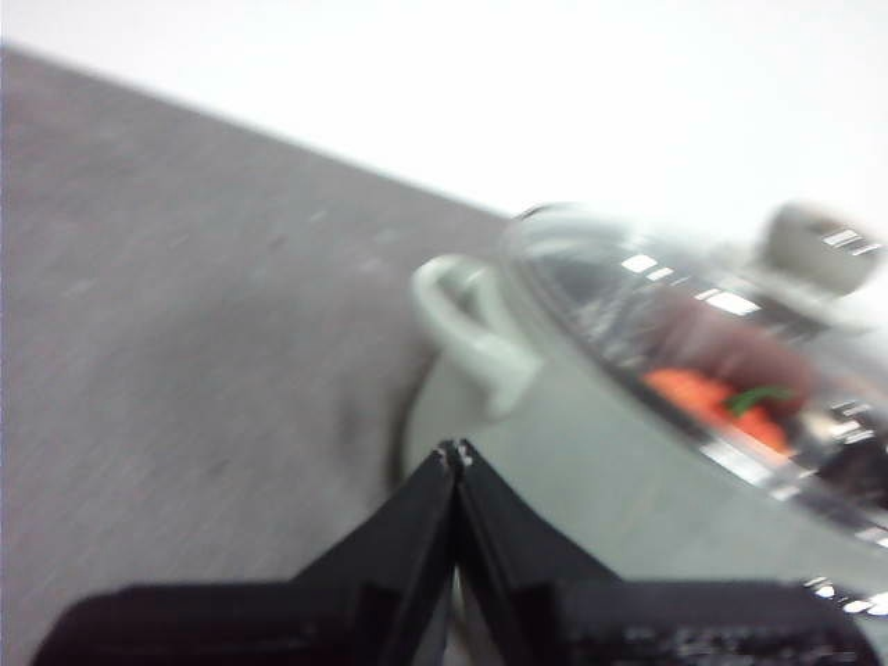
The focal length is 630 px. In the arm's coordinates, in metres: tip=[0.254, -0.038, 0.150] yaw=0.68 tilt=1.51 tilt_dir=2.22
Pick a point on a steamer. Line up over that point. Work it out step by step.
Steamer: pixel (583, 458)
Going straight down, the gripper lands: below the image
Gap right in the image ~ 0.056 m
Gap up in the image ~ 0.063 m
Image right, in the arm's axes = (cos(yaw), sin(yaw)) = (cos(0.68), sin(0.68)) = (0.778, 0.629)
Image up, in the arm's axes = (-sin(yaw), cos(yaw)) = (-0.629, 0.778)
Move = gap right * image right + gap up * image up = 0.056 * (0.778, 0.629) + 0.063 * (-0.629, 0.778) = (0.004, 0.084) m
Target = tip + move = (0.254, -0.038) + (0.004, 0.084) = (0.258, 0.046) m
Distance to move = sqrt(0.004**2 + 0.084**2) = 0.084 m
Lined up already (within 0.02 m)? 0.084 >= 0.02, so no
